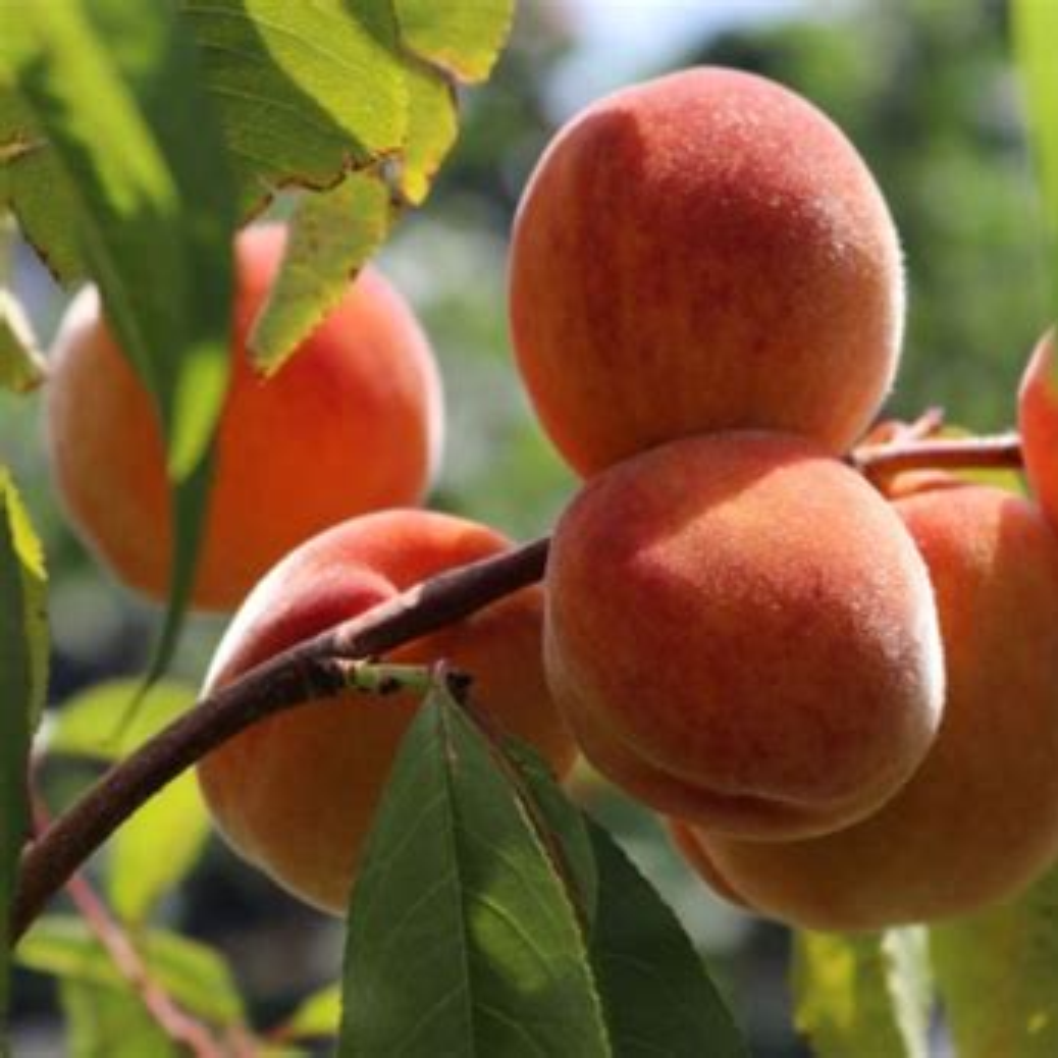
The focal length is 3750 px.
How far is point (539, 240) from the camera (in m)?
0.618
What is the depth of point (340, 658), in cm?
58.2
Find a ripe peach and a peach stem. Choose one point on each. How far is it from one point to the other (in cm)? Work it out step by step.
Ripe peach: at (980, 747), depth ≈ 61.6 cm
Peach stem: at (255, 704), depth ≈ 57.6 cm
Difference in the image plane ≈ 11.5 cm
Depth difference = 61.6 − 57.6 = 4.0 cm
Distance = √(difference in the image plane² + depth difference²) = √(11.5² + 4.0²) = 12.2 cm
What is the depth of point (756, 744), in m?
0.565
